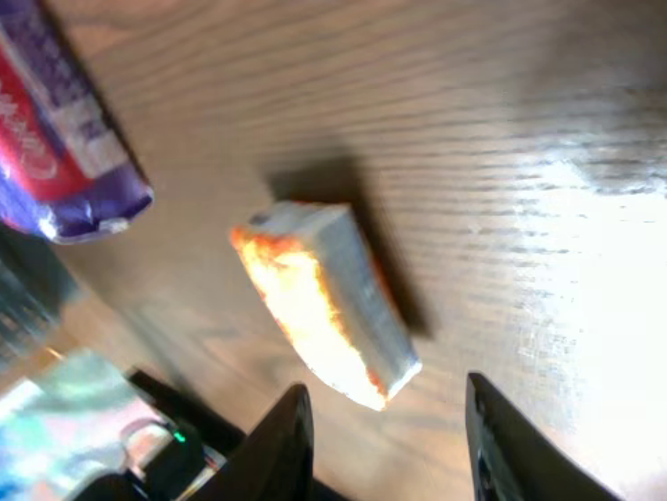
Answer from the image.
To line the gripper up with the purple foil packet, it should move 16cm to the left and 3cm up.
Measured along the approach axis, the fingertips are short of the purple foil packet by 13cm.
